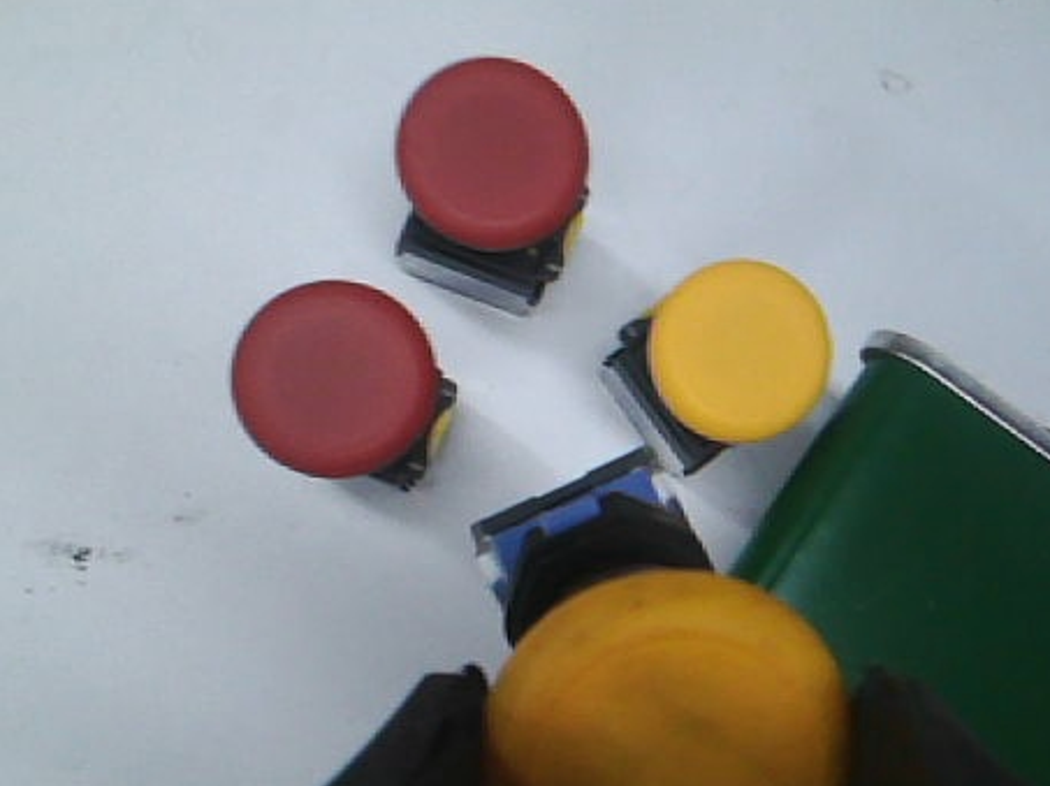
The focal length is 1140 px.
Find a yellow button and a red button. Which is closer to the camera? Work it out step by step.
Yellow button: at (668, 724), depth ≈ 11.1 cm
Red button: at (492, 140), depth ≈ 22.8 cm
Compare the depths: 11.1 < 22.8
Answer: yellow button
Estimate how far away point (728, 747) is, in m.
0.11
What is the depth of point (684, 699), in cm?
11.1
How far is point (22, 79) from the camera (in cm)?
28.4
